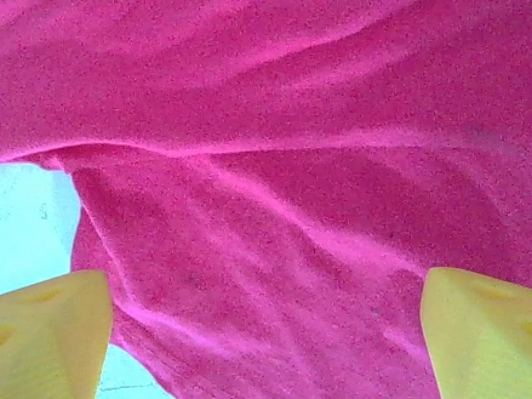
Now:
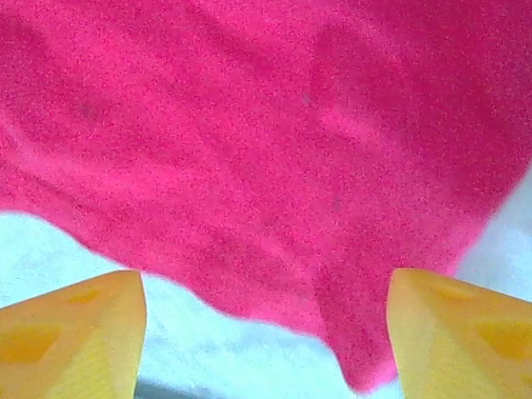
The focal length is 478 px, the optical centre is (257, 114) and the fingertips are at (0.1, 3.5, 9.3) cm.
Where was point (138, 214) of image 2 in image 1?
[214, 367]
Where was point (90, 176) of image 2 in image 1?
[182, 331]
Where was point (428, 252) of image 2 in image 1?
out of view
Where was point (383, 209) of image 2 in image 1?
out of view
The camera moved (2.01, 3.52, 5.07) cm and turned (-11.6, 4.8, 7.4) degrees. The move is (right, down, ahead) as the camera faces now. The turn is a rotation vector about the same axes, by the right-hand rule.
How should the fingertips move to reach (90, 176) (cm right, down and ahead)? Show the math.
Match in image 1: (182, 331)
Lens distortion: small
With the camera's turn undone = (182, 331) rotated by (11.6, -4.8, -7.4) degrees = (168, 235)
Parallax in x = 168 - 90 = 78 px
Pixels from centre = 168 - 257 = -89 px
Depth = (focal length * move right - pixels from centre * move ahead) / parallax = (478 * 2.01 - (-89) * 5.07) / 78 = (960.78 - (-451.23)) / 78 = 1412.01 / 78 = 18.1 cm
Right of the camera = (x - centre x) * depth / focal length = (90 - 257) * 18.1 / 478 = -6.3 cm
Down from the camera = (y - centre y) * depth / focal length = (176 - 114) * 18.1 / 478 = 2.3 cm
From the fingertips = (right, down, depth) - fingertips = (-6.3, 2.3, 18.1) - (0.1, 3.5, 9.3) = (-6.4, -1.2, 8.8) cm
If I closed now, would that point be between the fingertips? no
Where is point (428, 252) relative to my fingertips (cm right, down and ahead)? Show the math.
Match in image 1: out of view, so can't triangulate
Depth by eye ≈ 14.5 cm
Right of the camera = (x - centre x) * depth / focal length = (428 - 257) * 14.5 / 478 = 5.2 cm
Down from the camera = (y - centre y) * depth / focal length = (252 - 114) * 14.5 / 478 = 4.2 cm
From the fingertips = (right, down, depth) - fingertips = (5.2, 4.2, 14.5) - (0.1, 3.5, 9.3) = (5.1, 0.7, 5.2) cm
If I closed now, would that point be between the fingertips? no
